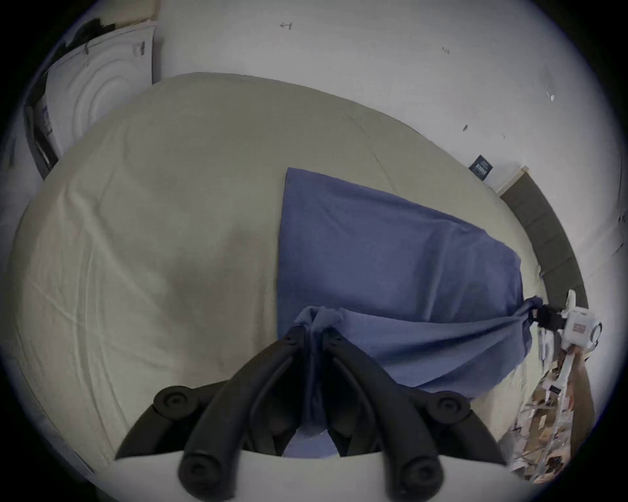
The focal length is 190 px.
[request] What is the depth value of the point at column 400, row 247, in centimeters? Roughly is fine.
[reply] The camera is 21 cm from the point at column 400, row 247.
[request] Quick sanity check: the point at column 265, row 274 more than 21 cm out from the camera?
[reply] No.
[request] Please tell me the depth of the point at column 260, row 376 as seen from the camera. In centimeters, please. Roughly is fine.
[reply] It's about 6 cm away.
